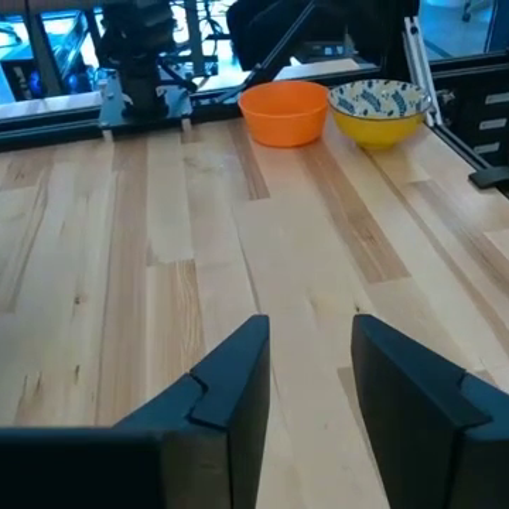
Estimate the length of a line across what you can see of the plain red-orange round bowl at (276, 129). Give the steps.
True size: about 10.1 cm
Edge pixels: (243, 113), (325, 113)
Size in the image = 325 - 243 = 82 px
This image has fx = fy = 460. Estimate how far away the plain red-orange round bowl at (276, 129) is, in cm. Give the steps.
Distance = focal length * true size / size in the image = 460 * 10.1 / 82 = 56.7 cm
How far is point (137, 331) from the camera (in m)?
0.36
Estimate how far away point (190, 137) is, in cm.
61.4
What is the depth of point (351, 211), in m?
0.46
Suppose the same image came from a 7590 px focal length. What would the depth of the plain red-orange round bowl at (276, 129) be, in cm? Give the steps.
Distance = focal length * true size / size in the image = 7590 * 10.1 / 82 = 934.9 cm
